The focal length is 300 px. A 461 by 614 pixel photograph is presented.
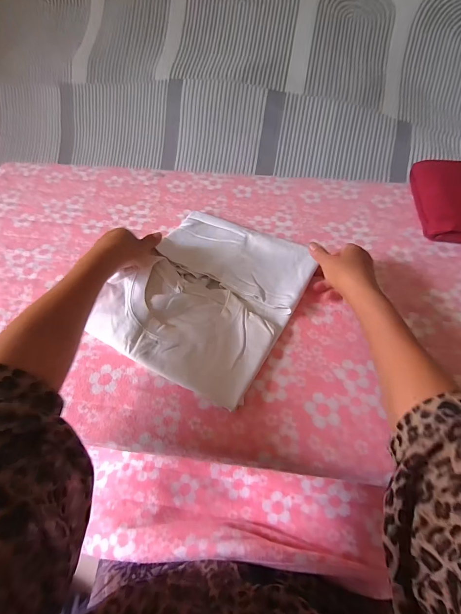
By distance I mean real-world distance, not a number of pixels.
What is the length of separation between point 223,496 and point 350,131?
1.174 metres

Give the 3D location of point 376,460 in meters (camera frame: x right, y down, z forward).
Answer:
(0.169, 0.181, 0.352)

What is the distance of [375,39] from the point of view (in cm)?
116.1

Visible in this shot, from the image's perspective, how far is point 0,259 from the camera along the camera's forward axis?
542 mm

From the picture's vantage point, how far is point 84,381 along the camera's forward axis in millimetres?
397

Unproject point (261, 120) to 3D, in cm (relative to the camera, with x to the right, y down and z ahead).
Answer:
(10.1, -63.1, 109.1)

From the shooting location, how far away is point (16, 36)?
1221 mm

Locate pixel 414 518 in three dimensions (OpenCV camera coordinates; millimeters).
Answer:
(162, 189, 266)

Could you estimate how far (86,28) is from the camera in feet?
4.010

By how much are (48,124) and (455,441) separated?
1.629 metres

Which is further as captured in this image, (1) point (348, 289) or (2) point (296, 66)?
(2) point (296, 66)

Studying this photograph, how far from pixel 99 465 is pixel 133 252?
35.8cm

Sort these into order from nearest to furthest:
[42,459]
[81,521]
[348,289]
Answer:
[42,459]
[81,521]
[348,289]

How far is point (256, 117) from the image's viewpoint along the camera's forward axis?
1.094 m

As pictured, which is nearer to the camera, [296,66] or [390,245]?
[390,245]

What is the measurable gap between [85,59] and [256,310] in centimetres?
132.2

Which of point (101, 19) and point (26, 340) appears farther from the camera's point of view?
point (101, 19)

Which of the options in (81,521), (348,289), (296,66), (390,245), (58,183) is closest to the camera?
(81,521)

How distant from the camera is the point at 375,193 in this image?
70.0 centimetres

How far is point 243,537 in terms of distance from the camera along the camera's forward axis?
0.401 metres

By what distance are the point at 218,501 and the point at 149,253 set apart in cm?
41.1

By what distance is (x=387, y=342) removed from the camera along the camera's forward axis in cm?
35.5

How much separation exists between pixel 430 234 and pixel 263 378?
0.440m
